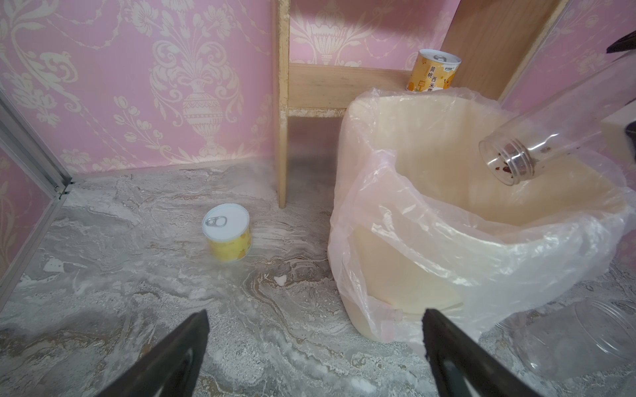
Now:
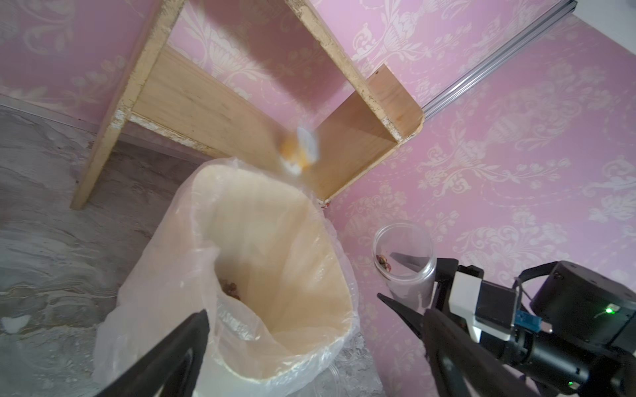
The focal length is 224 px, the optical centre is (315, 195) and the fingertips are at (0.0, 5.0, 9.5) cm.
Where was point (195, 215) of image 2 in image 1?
[362, 130]
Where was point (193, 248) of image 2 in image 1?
[373, 152]
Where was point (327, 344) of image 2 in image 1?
[594, 218]
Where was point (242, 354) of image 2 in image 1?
[467, 227]
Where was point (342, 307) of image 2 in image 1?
[593, 191]
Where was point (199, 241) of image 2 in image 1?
[375, 146]
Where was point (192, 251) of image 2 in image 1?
[373, 153]
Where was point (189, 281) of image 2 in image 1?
[382, 170]
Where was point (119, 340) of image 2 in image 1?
[345, 256]
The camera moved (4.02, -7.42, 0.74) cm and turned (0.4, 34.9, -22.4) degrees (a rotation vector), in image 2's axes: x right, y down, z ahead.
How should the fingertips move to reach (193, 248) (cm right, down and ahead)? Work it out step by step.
Match in image 1: (373, 152)
Lens distortion: small
Without the rotation = (373, 152) rotated by (-0.4, -34.9, 22.4) degrees = (248, 151)
Parallax in y = 151 - 248 = -97 px
Pixels from centre = 151 - 195 = -44 px
Depth = (focal length * move down - pixels from centre * move ahead) / parallax = (224 * (-7.42) - (-44) * 0.74) / (-97) = (-1662.08 - (-32.56)) / (-97) = -1629.52 / (-97) = 16.8 cm
Right of the camera ≈ -9.2 cm
Down from the camera ≈ 3.8 cm
From the fingertips = (right, down, depth) - fingertips = (-9.2, 3.8, 16.8) - (0.0, 5.0, 9.5) = (-9.2, -1.2, 7.3) cm
Is that point where the fingertips would close? no
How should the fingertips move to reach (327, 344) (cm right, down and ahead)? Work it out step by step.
Match in image 1: (594, 218)
Lens distortion: small, but non-square pixels can throw off triangulation
Estimated depth ≈ 22.5 cm
Right of the camera ≈ 1.2 cm
Down from the camera ≈ 14.1 cm
From the fingertips = (right, down, depth) - fingertips = (1.2, 14.1, 22.5) - (0.0, 5.0, 9.5) = (1.2, 9.1, 13.0) cm
Is that point where the fingertips would close? no
